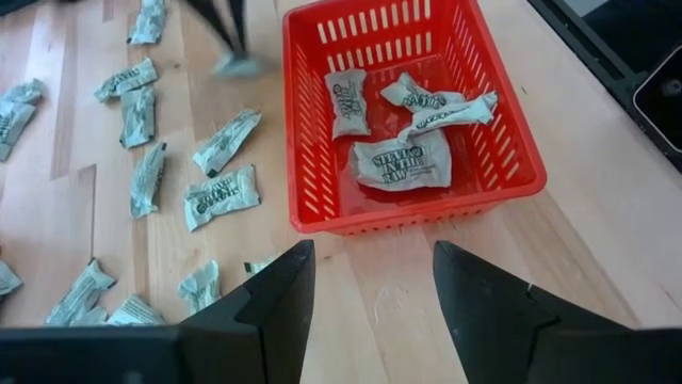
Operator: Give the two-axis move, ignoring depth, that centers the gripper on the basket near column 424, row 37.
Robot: Right: 45 mm, up: 76 mm
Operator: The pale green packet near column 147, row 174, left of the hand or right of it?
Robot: Left
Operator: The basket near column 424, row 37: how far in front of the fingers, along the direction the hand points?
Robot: 162 mm
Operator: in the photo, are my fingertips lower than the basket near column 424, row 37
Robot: Yes
